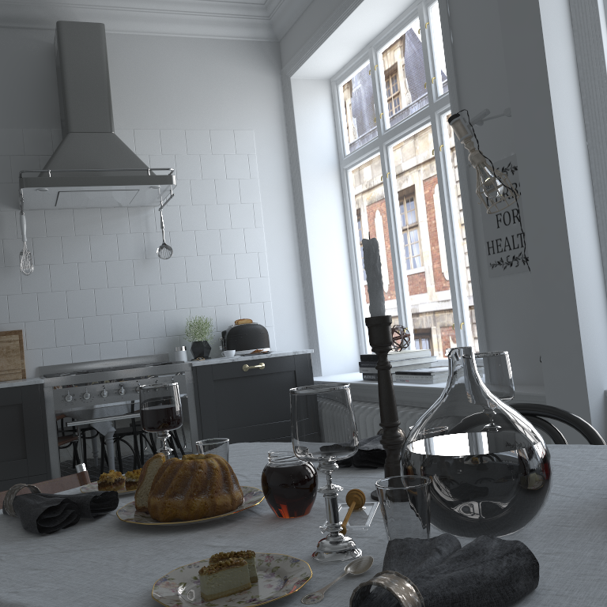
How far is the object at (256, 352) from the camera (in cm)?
420.0
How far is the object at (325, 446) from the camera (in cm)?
89.2
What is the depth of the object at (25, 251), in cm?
407.5
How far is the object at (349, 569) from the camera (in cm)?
78.5
